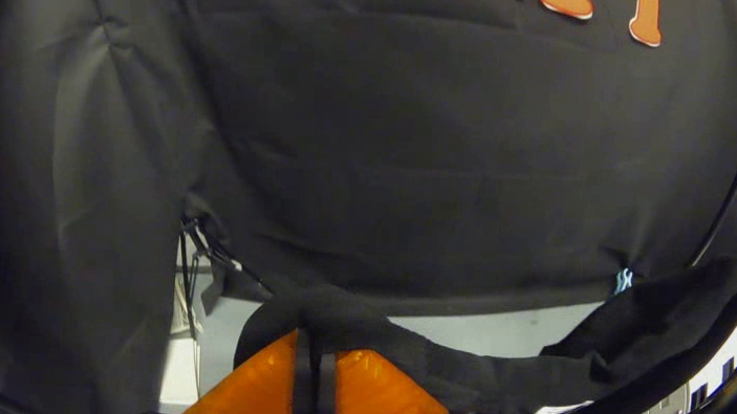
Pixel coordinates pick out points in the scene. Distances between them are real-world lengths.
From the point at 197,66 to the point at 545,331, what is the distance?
154.0cm

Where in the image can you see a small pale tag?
[558,410]

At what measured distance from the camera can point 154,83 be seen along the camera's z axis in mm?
591

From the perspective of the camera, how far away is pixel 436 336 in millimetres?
1106

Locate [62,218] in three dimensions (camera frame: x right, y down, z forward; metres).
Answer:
(-0.600, 0.042, 0.460)

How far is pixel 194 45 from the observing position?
569 millimetres

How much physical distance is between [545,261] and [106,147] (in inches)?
53.77

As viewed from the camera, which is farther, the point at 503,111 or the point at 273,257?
the point at 273,257

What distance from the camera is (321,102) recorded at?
2.226 ft

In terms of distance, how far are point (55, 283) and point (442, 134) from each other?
93.1cm

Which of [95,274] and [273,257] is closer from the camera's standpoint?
[95,274]

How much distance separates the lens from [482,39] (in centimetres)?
57.1

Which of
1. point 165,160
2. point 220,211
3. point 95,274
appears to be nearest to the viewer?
point 95,274

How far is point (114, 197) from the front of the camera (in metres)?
0.588

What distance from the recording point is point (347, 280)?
110.6 centimetres

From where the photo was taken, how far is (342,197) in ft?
2.841

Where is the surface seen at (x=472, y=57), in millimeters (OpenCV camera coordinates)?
(224, -338, 600)

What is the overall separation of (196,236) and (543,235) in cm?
107.7
